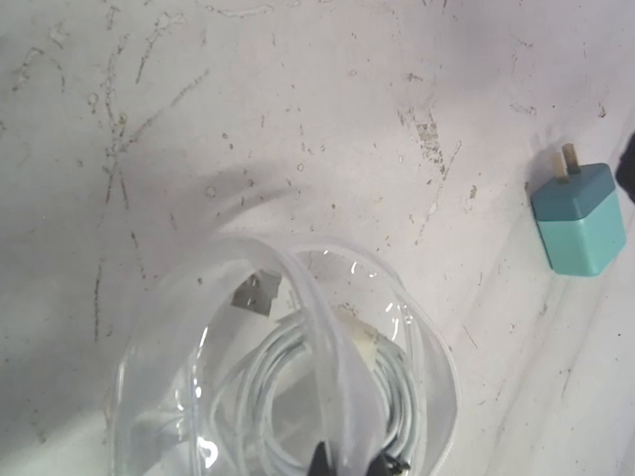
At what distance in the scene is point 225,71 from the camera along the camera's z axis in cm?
15.0

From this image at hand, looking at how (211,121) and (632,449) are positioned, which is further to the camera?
(632,449)

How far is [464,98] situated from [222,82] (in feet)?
0.388

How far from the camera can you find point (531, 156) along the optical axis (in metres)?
0.231

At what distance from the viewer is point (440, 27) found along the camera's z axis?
7.84 inches

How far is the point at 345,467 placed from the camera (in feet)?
0.260

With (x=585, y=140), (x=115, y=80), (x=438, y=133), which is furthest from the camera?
(x=585, y=140)

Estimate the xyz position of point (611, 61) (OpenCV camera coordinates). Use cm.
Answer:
(19.8, -11.1, 27.4)

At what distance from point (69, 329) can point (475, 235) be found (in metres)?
0.168

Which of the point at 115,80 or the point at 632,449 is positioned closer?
the point at 115,80

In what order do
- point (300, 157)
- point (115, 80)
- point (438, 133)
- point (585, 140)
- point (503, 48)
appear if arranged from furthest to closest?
point (585, 140) → point (503, 48) → point (438, 133) → point (300, 157) → point (115, 80)

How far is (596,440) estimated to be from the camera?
0.836 feet

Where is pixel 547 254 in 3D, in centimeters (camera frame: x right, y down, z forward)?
(12.9, 0.8, 23.5)

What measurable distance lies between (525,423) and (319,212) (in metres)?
0.156

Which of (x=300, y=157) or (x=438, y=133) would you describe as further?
(x=438, y=133)

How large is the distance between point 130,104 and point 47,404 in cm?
8.2

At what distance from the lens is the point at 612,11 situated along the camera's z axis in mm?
276

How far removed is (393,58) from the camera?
185 millimetres

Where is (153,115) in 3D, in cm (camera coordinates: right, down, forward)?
(-5.1, -3.6, 14.0)

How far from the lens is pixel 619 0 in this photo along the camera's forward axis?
0.281 m

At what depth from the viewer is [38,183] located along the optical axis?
0.414 ft

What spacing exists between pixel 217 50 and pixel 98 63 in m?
0.037

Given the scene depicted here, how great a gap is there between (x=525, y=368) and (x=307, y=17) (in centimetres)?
19.1
